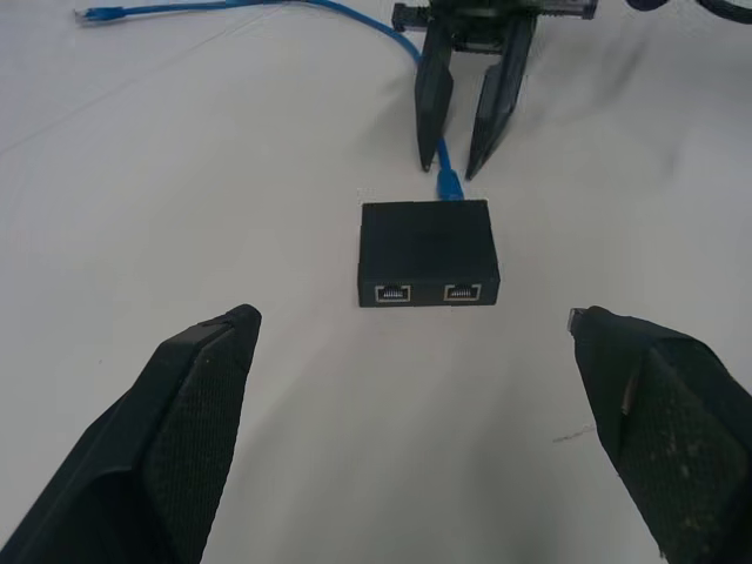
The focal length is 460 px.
Prompt: Ignore everything else; how wide is the small black box near (427,252)? Roughly is fine. Write numbers in words.
Response: Fifty-two millimetres

Prompt: Tell me the distance from the viewpoint to the small black box near (427,252). Roughly is fine. Write numbers in words.
Response: One hundred seventy-eight millimetres

